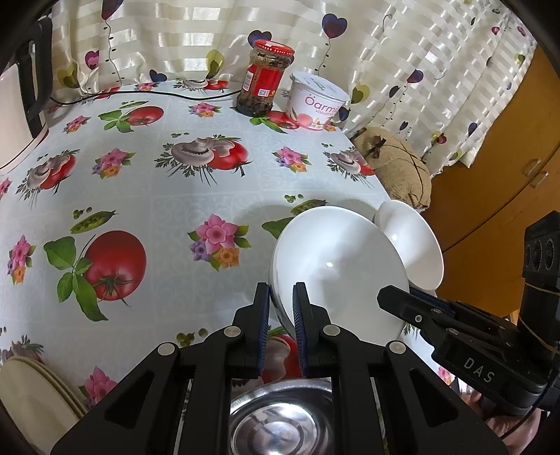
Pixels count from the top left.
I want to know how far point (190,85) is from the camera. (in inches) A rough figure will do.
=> 13 in
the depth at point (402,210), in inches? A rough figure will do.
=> 9 in
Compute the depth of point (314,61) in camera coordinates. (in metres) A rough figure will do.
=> 0.37 m
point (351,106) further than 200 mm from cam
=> yes
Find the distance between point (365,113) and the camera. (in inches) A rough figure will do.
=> 20 in
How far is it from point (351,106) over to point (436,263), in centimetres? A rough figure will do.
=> 48 cm
